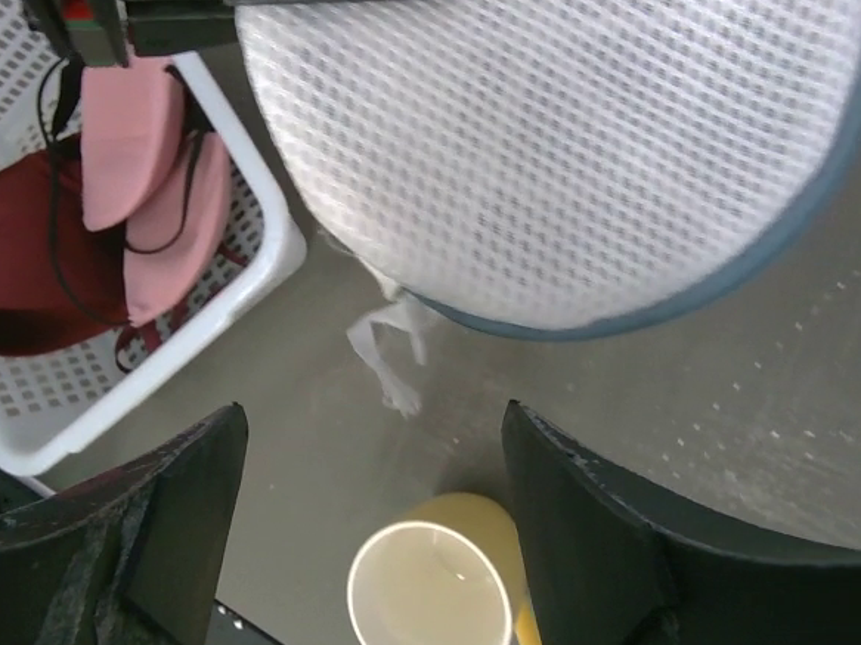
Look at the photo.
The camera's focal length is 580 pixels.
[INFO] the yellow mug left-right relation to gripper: Right
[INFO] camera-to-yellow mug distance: 30.4 cm
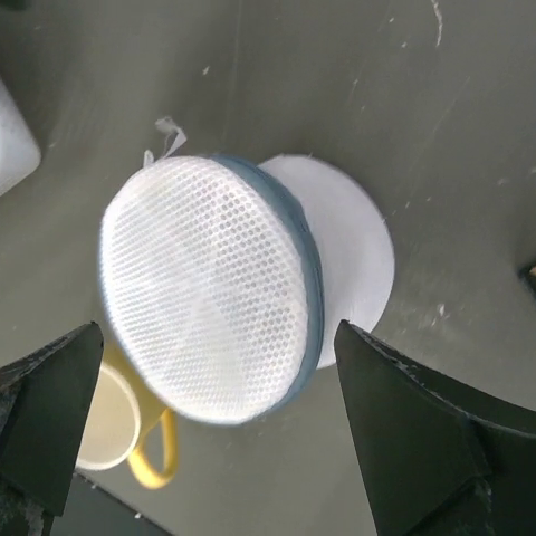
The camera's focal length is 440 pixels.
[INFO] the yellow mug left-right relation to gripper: Left
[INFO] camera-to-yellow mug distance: 31.1 cm
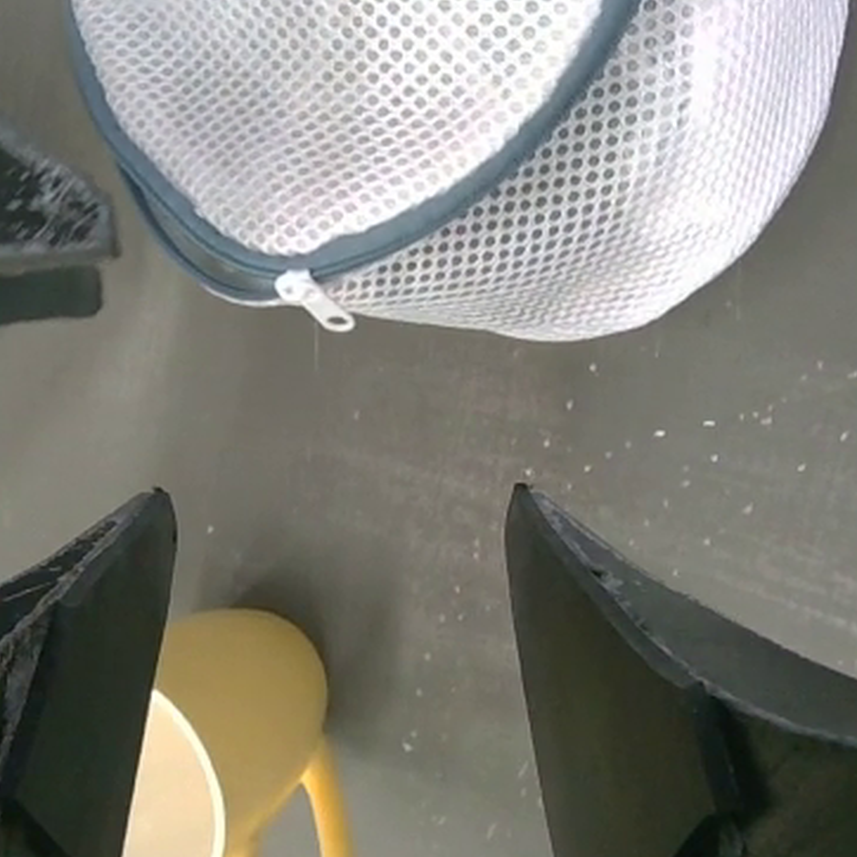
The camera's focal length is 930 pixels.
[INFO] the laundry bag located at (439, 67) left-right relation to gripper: Right
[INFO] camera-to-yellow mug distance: 27.2 cm
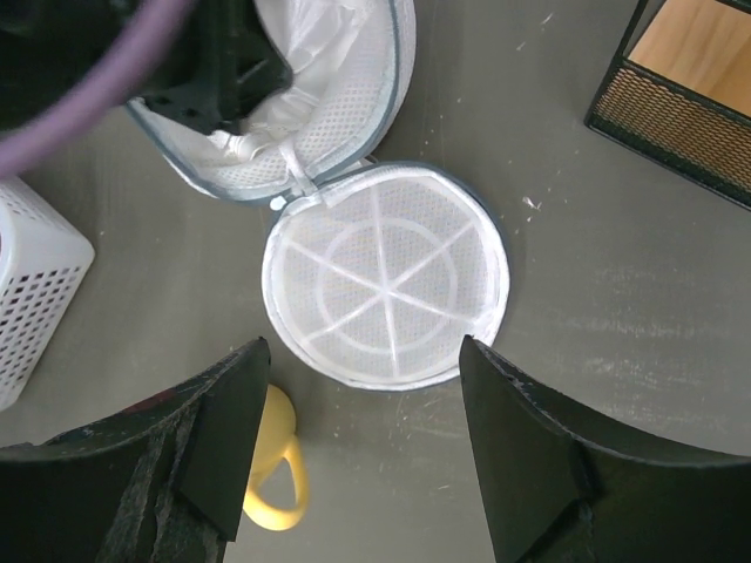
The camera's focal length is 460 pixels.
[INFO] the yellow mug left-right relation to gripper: Left
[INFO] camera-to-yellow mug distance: 31.7 cm
